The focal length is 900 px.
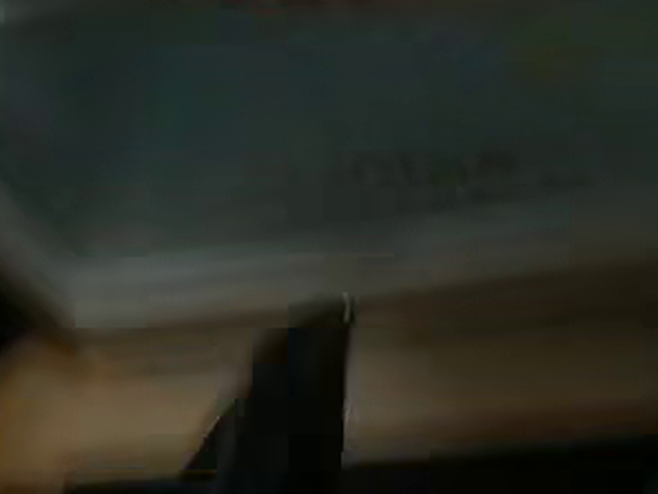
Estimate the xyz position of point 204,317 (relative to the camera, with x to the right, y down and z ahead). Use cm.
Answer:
(-7.8, 4.3, 58.5)

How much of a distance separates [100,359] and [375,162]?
0.282 m

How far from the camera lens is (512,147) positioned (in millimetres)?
449

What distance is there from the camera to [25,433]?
0.639 meters

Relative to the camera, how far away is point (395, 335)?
588 mm

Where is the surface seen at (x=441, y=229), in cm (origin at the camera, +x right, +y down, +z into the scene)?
(6.5, -1.0, 51.4)

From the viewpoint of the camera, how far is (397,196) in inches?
19.30

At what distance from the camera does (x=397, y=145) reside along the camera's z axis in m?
0.450

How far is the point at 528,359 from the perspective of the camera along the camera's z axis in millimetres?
554

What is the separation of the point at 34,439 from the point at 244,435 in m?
0.596

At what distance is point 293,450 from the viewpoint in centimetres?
7.8

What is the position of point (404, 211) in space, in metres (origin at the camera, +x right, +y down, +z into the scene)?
(0.042, -0.020, 0.503)

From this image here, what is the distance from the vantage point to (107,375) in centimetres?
64.1

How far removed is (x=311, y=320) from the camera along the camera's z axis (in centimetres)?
9.9
